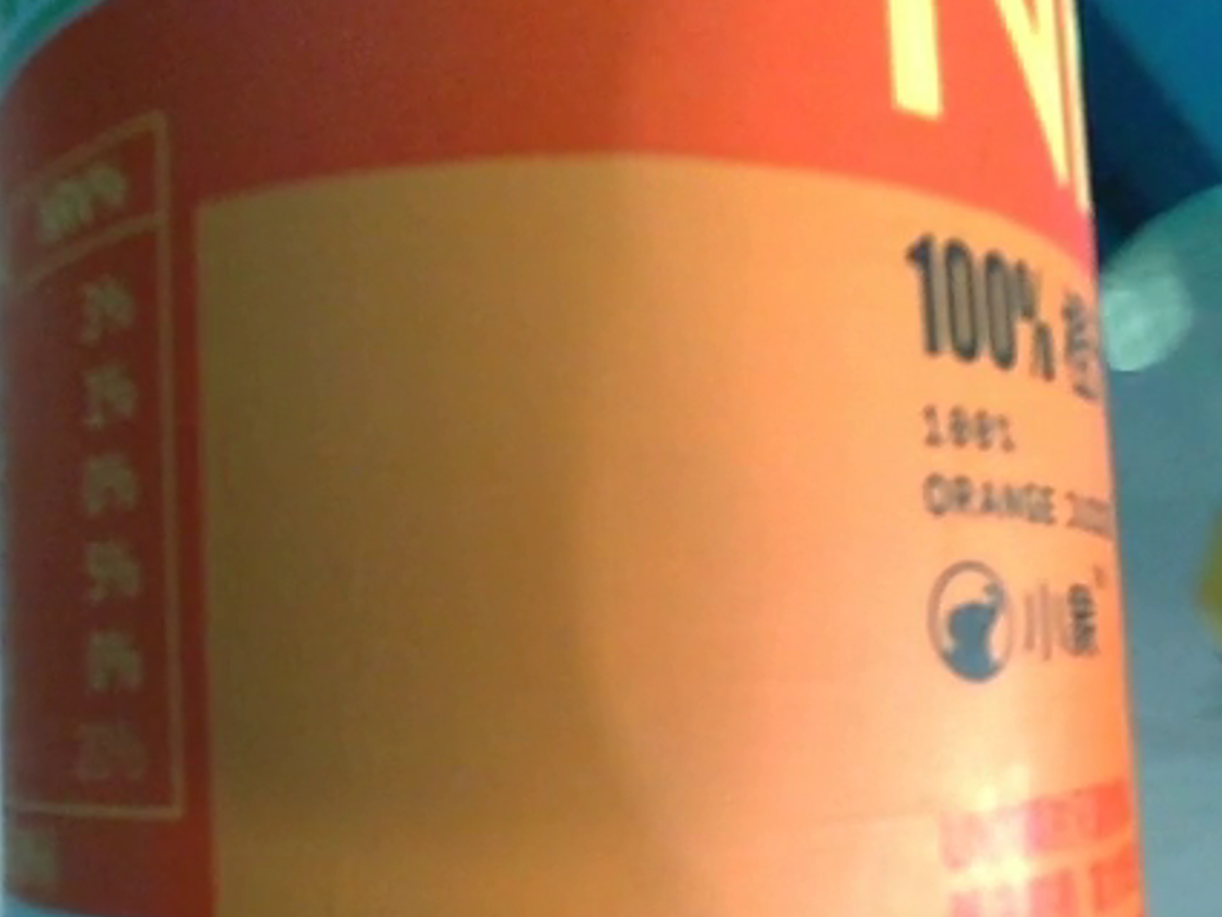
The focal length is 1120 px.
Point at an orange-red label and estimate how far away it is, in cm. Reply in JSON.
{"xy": [564, 599], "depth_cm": 4.3}
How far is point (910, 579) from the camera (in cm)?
4.7
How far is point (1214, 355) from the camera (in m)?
0.333
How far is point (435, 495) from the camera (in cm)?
4.3
